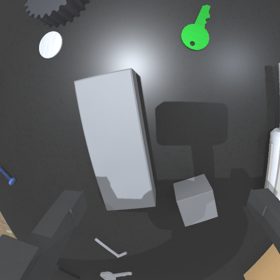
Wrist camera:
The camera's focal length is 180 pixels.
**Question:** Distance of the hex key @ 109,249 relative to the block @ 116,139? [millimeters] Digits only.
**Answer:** 142

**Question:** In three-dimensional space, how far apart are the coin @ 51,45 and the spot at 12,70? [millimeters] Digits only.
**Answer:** 50

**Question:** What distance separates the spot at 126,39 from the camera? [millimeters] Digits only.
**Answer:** 120

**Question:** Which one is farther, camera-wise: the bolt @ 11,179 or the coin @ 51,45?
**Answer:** bolt

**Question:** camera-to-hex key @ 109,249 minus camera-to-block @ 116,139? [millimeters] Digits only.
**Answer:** 61

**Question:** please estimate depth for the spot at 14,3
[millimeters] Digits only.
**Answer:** 113

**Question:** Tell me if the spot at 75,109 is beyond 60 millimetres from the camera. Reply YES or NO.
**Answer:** YES

